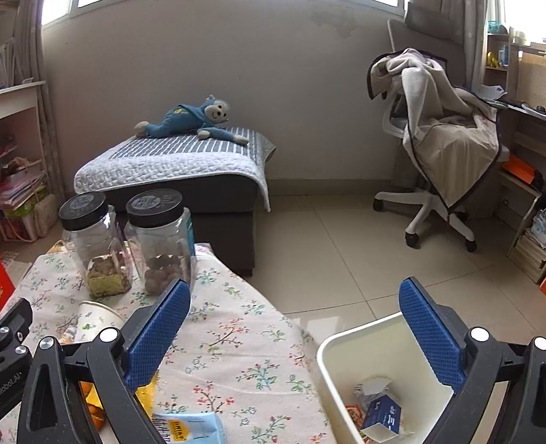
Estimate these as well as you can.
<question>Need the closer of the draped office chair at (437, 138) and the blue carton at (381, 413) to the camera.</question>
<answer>The blue carton, it seems.</answer>
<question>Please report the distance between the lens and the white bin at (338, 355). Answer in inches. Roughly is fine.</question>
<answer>Around 14 inches.</answer>
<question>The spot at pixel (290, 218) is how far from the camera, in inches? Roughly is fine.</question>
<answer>Around 46 inches.</answer>
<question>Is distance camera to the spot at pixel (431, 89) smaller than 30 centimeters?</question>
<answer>Nope</answer>
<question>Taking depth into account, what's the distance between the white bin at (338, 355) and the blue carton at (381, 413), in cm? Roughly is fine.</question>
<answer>My estimate is 19 centimeters.</answer>
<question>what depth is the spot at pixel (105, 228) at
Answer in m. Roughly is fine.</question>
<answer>I'd estimate 0.34 meters.</answer>
